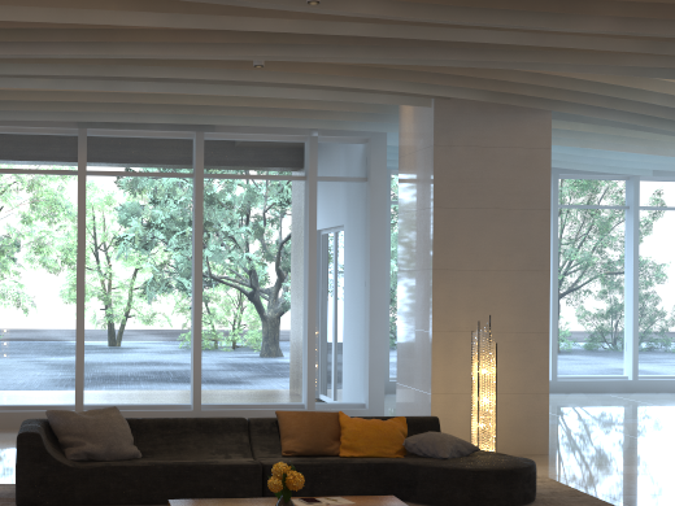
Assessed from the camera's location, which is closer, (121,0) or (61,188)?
(121,0)

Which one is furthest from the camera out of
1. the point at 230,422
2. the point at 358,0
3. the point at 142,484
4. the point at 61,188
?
the point at 61,188

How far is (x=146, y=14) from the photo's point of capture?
26.0ft

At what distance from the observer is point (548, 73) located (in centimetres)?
1122

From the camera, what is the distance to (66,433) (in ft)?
29.6

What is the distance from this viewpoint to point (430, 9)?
7.76 metres

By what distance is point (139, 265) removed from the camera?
44.7ft

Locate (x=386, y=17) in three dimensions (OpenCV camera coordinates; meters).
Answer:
(0.32, -1.57, 7.74)

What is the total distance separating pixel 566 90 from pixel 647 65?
2324 mm

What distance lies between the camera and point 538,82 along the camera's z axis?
37.2ft

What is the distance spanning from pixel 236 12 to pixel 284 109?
498 centimetres

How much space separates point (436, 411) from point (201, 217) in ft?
12.5

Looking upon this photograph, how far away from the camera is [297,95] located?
1109 centimetres

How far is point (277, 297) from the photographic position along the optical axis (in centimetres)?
1399

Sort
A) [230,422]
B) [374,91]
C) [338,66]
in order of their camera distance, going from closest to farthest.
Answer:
[230,422]
[338,66]
[374,91]

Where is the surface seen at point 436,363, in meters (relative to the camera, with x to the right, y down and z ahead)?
(0.99, 1.12, 11.65)

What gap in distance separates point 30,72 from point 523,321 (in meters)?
5.47

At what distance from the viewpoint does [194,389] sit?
13.5 m

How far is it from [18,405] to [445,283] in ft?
17.3

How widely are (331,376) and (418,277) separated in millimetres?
2561

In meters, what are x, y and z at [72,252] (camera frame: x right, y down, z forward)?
(-3.14, -0.01, 13.44)

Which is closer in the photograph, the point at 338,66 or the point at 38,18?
the point at 38,18
